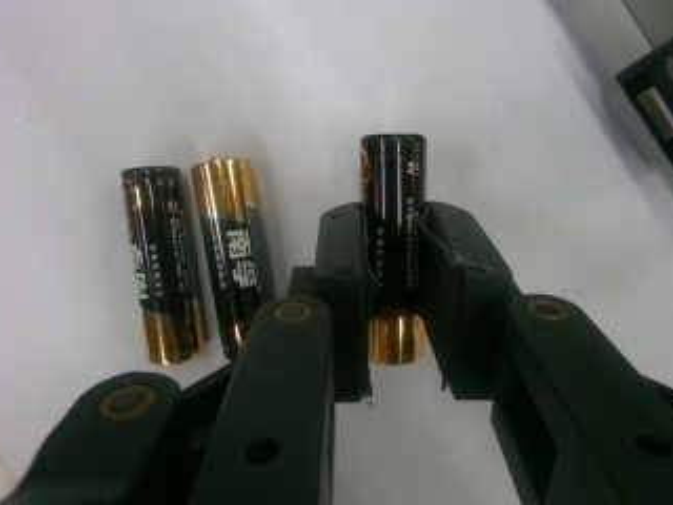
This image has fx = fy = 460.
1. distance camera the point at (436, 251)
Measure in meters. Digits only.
0.080
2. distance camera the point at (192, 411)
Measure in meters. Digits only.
0.065
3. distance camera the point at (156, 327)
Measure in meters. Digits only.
0.115
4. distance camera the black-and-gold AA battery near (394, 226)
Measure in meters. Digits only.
0.088
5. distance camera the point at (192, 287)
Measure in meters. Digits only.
0.118
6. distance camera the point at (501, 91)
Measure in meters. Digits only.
0.110
